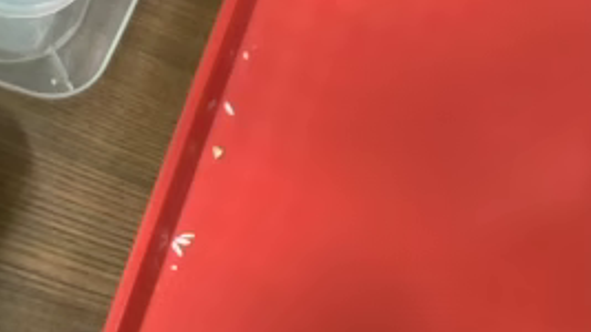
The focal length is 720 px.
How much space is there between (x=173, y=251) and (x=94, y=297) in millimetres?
35

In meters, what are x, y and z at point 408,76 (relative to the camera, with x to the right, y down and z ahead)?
(0.053, -0.042, 0.335)

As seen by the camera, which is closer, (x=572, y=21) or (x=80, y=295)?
(x=80, y=295)

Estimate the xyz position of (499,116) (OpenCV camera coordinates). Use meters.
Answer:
(0.101, -0.025, 0.351)

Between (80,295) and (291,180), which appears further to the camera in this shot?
(291,180)

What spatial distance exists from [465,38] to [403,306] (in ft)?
0.436

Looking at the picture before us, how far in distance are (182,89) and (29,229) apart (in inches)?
3.19

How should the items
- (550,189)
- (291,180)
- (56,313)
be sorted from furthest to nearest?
(550,189)
(291,180)
(56,313)

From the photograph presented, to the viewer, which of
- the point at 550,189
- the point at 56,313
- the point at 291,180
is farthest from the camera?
the point at 550,189

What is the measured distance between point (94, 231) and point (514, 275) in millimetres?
197

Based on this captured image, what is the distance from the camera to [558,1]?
0.370 m

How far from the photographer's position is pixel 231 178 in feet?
0.987

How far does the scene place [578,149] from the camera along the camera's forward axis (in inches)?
14.41

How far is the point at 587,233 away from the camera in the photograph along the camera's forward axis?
363 mm

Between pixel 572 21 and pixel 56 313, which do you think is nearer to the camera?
pixel 56 313

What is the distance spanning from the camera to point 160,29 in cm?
30.1

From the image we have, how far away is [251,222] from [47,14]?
0.113 metres

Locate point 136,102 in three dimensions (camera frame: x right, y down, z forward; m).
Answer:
(-0.064, -0.025, 0.294)

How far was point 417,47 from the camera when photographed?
33.8cm

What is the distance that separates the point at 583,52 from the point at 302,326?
0.209m

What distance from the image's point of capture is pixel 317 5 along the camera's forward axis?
1.057 ft

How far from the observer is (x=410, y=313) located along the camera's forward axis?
324 millimetres

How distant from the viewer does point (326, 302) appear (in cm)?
31.0
